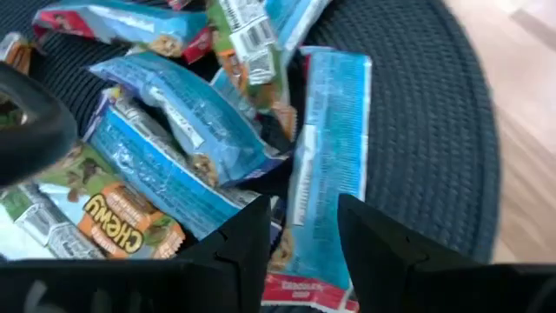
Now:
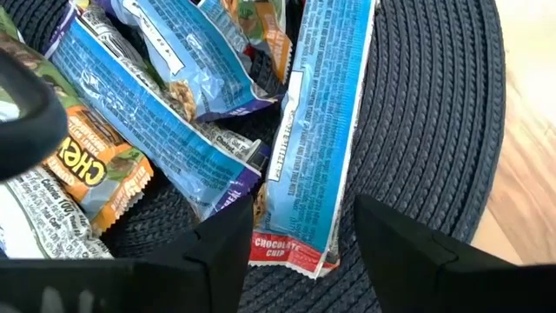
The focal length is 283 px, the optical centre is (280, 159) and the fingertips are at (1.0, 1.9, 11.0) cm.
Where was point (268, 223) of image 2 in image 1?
[295, 266]
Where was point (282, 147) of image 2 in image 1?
[304, 194]
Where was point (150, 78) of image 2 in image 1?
[175, 150]
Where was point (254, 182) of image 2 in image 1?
[276, 235]
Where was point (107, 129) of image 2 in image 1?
[141, 200]
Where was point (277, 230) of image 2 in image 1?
[302, 272]
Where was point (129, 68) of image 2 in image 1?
[157, 145]
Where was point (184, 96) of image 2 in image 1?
[207, 166]
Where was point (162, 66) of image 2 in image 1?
[185, 141]
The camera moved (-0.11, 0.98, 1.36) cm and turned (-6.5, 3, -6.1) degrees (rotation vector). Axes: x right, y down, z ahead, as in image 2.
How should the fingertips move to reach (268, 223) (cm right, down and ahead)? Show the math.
Same point in image 1: (295, 266)
Lens distortion: small
Without the rotation = (295, 266) rotated by (6.5, -3, 6.1) degrees = (271, 231)
Parallax in y = 231 - 223 = 8 px, too small to triangulate
Depth ≈ 11.0 cm
Right of the camera = (x - centre x) × depth / focal length = (268 - 280) × 11.0 / 283 = -0.5 cm
Down from the camera = (y - centre y) × depth / focal length = (223 - 159) × 11.0 / 283 = 2.5 cm
Offset = (right, down, depth) - fingertips = (-0.5, 2.5, 11.0) - (1.0, 1.9, 11.0) = (-1.5, 0.6, 0.0) cm
Between the fingers? yes
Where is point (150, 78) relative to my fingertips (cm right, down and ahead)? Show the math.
Same point in image 1: (175, 150)
Lens distortion: small
Without the rotation = (175, 150) rotated by (6.5, -3, 6.1) degrees = (160, 105)
Parallax in y = 105 - 78 = 27 px
Pixels from centre = 105 - 159 = -54 px
Depth = (focal length × move down - pixels from centre × move ahead) / parallax = (283 × 0.98 - (-54) × 1.36) / 27 = (277.34 - (-73.44)) / 27 = 350.78 / 27 = 13.0 cm
Right of the camera = (x - centre x) × depth / focal length = (150 - 280) × 13.0 / 283 = -6.0 cm
Down from the camera = (y - centre y) × depth / focal length = (78 - 159) × 13.0 / 283 = -3.7 cm
Offset = (right, down, depth) - fingertips = (-6.0, -3.7, 13.0) - (1.0, 1.9, 11.0) = (-7.0, -5.6, 2.0) cm
Between the fingers? no
